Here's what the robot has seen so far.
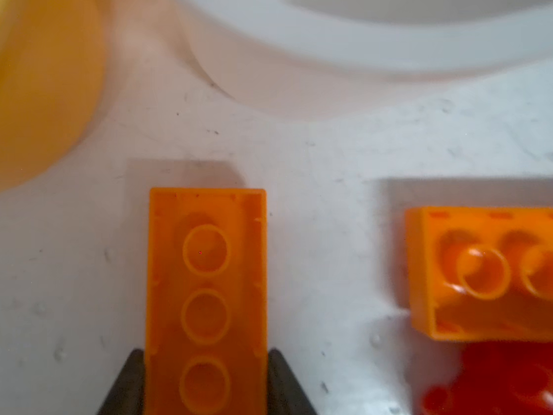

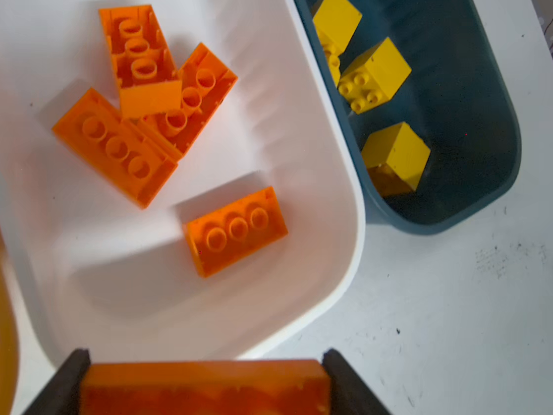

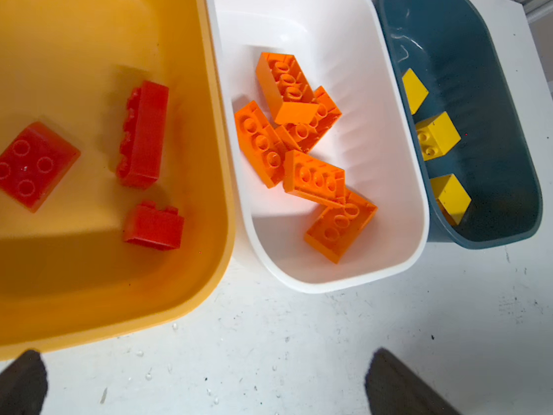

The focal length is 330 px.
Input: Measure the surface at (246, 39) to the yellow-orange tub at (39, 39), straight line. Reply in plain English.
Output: Estimated: 6.9 inches.
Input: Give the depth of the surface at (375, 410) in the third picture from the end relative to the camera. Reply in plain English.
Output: Maybe 4.4 inches.
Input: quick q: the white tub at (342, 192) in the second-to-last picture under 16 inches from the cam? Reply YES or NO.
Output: YES.
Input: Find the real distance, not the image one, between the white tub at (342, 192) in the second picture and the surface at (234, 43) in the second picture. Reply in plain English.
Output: Around 4.5 inches.
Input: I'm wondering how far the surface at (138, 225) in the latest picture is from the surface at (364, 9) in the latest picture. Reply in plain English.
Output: approx 10.2 inches
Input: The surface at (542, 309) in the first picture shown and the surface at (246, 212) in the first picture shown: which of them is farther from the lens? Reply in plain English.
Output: It's the surface at (542, 309) in the first picture shown.
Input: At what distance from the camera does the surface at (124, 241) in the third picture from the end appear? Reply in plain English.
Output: Close to 4.0 inches.
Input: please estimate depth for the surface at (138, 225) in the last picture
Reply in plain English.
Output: 7.6 inches or so.
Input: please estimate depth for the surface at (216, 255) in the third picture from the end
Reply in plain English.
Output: I'd say 3.3 inches.
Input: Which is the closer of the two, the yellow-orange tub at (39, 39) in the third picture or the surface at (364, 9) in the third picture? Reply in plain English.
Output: The yellow-orange tub at (39, 39) in the third picture is in front.
